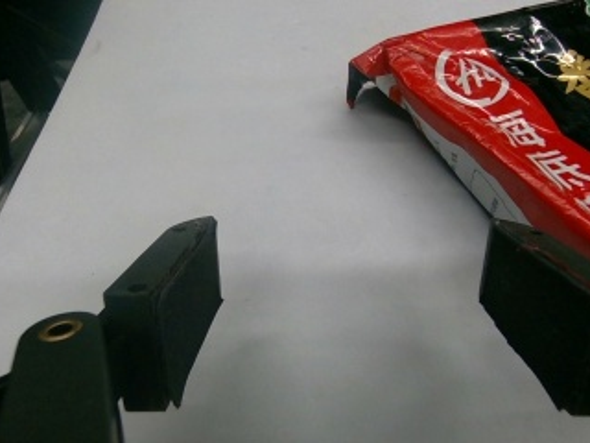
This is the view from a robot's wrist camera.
does the packet at [566, 119] exceed 6.3 centimetres in distance from the camera
yes
Estimate how far from the lens the point at [533, 71] is. (in centimeters) Answer in a sentence.
The depth is 14.7 centimetres.
What depth does the camera see the point at [43, 229] at in centimeters? Answer in a sentence.
It's roughly 14.6 centimetres from the lens.
What's the distance from my viewpoint to the point at [52, 246] in centimeters? Tell me briefly.
Estimated at 14.1 centimetres.
Let me know the depth of the point at [480, 91]. (in centimeters) Answer in a sentence.
It's 13.9 centimetres away.
Tell me the distance from the camera to the point at [351, 74]. (in centimeters) Tell me briefly.
About 16.0 centimetres from the camera.
What is the distance between the point at [351, 74] and the packet at [566, 119], measured point to point in centimeters? Tell me briefly.
Close to 8.0 centimetres.
Along the viewing direction, how far away is the point at [126, 320] in centimeters? Answer in a sentence.
The camera is 6.7 centimetres from the point at [126, 320].
